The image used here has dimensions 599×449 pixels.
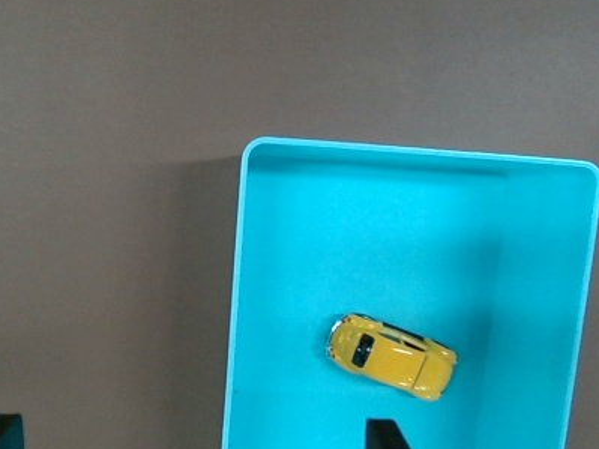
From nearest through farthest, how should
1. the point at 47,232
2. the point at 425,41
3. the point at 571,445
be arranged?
the point at 47,232, the point at 425,41, the point at 571,445

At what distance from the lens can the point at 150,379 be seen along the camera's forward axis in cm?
47.7

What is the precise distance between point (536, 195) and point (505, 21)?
14.9 centimetres

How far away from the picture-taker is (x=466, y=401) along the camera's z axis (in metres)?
0.527

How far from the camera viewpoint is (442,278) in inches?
20.05

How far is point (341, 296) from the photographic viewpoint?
0.497m

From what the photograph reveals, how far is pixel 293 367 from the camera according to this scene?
0.497m

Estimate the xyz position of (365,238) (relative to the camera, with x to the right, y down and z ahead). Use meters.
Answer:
(0.054, 0.011, 0.494)

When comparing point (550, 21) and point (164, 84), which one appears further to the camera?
point (550, 21)

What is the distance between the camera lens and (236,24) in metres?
0.456

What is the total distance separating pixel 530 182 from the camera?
1.536 feet

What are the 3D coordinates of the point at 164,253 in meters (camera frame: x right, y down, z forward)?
(-0.111, 0.023, 0.467)

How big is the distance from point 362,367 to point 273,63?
25.4 cm

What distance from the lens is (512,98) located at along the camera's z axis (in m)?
0.501

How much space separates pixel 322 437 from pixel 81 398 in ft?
0.683

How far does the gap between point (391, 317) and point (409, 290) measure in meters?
0.028

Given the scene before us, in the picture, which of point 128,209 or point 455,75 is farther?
point 455,75

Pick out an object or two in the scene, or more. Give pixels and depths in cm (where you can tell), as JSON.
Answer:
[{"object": "car", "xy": [392, 356], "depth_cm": 47.6}, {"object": "bin", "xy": [234, 353]}]
